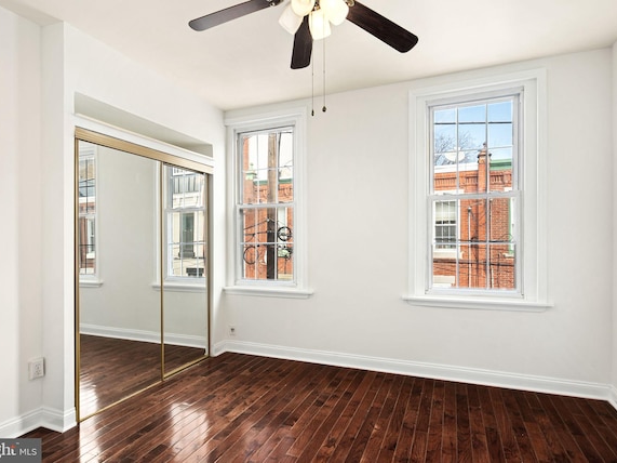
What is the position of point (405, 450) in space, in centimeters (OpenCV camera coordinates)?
(59, 133, 229)

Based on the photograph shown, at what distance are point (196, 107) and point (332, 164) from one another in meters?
1.52

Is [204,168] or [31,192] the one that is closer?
[31,192]

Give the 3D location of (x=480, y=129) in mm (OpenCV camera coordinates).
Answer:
(1562, -928, 3426)

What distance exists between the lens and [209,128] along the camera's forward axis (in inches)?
161

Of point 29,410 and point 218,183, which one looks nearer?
point 29,410

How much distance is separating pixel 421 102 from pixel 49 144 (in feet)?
10.0

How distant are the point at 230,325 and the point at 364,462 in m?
2.50

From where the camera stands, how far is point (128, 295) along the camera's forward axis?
3.15m

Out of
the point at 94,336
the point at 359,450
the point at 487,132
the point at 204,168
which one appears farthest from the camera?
the point at 204,168

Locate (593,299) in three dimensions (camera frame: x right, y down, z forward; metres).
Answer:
(2.27, 0.54, 2.99)

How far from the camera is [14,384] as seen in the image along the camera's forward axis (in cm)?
249

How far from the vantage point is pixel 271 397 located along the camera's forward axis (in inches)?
121

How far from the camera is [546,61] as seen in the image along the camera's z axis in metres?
3.10

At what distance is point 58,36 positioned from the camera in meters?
2.60

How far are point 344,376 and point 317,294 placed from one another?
2.79 ft

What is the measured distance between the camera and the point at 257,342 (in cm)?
420

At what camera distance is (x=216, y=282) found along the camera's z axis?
421cm

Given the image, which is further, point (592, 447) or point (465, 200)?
point (465, 200)

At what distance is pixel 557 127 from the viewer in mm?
3069

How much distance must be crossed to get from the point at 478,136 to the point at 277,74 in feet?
6.26

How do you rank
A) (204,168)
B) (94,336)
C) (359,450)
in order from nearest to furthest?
1. (359,450)
2. (94,336)
3. (204,168)

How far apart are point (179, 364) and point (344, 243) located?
2.00 metres
